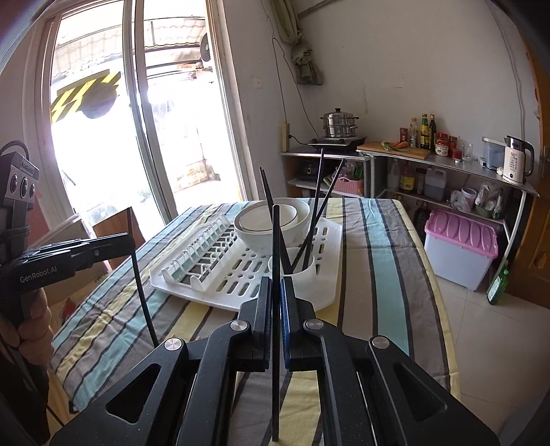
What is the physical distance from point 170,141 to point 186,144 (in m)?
0.232

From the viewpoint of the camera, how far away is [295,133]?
1.645 metres

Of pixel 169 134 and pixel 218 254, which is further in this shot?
pixel 169 134

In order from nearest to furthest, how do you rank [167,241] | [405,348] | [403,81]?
[405,348], [167,241], [403,81]

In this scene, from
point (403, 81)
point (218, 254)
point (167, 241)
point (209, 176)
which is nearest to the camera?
point (218, 254)

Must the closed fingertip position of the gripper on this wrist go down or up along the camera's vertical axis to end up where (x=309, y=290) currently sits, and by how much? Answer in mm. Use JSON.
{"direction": "down", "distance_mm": 49}

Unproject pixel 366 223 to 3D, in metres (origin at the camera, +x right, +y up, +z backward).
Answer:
(0.227, 0.016, -0.482)

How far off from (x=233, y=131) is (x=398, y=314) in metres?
1.505

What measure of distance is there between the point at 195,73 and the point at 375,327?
387.3cm

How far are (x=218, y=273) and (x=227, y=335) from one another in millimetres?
346

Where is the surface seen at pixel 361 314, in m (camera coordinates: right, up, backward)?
(0.129, -0.124, -0.273)

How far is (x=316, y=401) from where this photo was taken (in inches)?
6.96

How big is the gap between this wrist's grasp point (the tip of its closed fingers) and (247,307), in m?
0.036

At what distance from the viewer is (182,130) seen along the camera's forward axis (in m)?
2.510

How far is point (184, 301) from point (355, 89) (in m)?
1.812

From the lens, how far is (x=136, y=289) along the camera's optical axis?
39.1 centimetres

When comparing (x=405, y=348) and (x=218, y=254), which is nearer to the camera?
(x=405, y=348)

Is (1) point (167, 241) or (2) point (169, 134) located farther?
(2) point (169, 134)

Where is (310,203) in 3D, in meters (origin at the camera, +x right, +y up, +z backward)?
(0.112, 0.081, -0.624)

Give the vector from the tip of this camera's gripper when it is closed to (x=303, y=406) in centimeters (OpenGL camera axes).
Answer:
(3.3, -16.2, -4.5)

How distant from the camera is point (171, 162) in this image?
7.850 feet

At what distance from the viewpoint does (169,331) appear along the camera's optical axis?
291 mm

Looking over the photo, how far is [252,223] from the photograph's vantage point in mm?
443

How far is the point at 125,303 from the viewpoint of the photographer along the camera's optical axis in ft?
1.159

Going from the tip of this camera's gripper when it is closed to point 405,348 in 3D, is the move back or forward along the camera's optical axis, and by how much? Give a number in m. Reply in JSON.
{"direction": "forward", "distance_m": 0.076}

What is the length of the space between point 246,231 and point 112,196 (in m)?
1.163

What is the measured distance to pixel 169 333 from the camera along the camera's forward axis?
0.939ft
